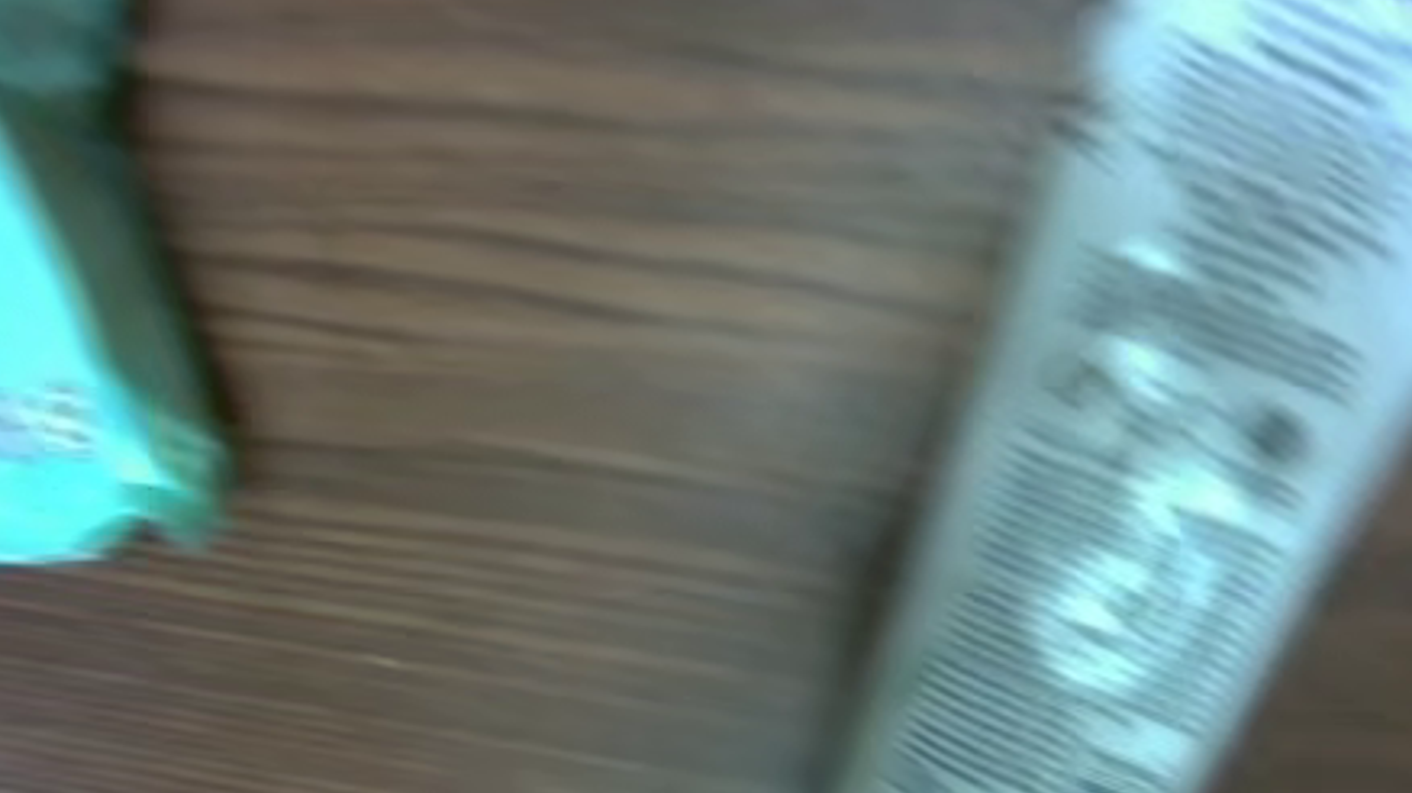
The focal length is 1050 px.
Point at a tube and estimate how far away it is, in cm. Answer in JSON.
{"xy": [1329, 133], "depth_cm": 13.0}
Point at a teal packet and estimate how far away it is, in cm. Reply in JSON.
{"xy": [11, 375], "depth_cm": 18.2}
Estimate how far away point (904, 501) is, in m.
0.18
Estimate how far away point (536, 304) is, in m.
0.19
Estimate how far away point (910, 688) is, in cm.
15.4
